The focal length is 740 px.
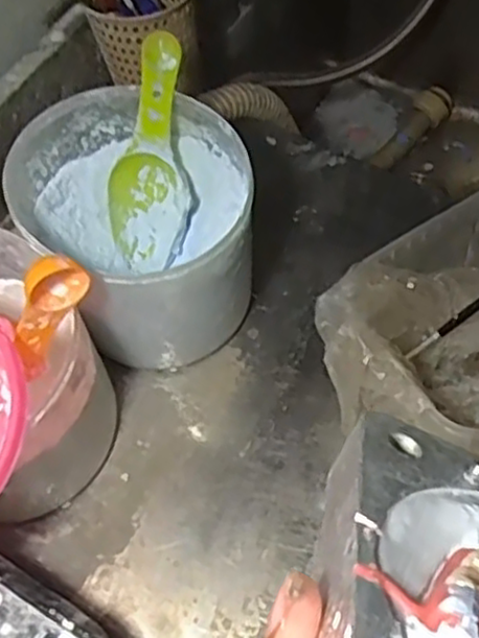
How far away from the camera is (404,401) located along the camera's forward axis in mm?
448

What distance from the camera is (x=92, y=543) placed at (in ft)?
1.774

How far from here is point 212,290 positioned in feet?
1.676

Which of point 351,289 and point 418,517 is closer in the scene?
point 418,517

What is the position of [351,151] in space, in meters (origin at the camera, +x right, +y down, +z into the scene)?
(0.162, -0.240, 1.049)

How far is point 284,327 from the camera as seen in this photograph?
23.99 inches

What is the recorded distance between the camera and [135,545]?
53.8 cm

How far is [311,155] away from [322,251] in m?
0.107

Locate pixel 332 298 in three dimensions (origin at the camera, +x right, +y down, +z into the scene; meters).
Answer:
(0.060, -0.014, 0.478)

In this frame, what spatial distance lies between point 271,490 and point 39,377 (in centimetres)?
18.2

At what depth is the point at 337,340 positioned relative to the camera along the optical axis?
18.37 inches

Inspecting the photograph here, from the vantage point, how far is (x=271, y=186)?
0.663m

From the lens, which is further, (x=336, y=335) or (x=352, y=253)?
(x=352, y=253)

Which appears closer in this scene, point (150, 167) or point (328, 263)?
point (150, 167)

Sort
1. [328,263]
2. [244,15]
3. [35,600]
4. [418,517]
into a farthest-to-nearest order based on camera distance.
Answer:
[244,15], [328,263], [35,600], [418,517]

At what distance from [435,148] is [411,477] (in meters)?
0.904

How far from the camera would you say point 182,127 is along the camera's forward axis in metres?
0.548

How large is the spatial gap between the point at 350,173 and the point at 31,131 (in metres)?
0.287

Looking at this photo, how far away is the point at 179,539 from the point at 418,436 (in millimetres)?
342

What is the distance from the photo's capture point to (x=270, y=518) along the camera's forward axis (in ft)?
1.765

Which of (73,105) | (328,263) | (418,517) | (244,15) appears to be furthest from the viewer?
(244,15)

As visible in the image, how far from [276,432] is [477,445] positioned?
17.4cm

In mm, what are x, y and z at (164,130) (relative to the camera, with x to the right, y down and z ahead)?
(-52, -133, 525)
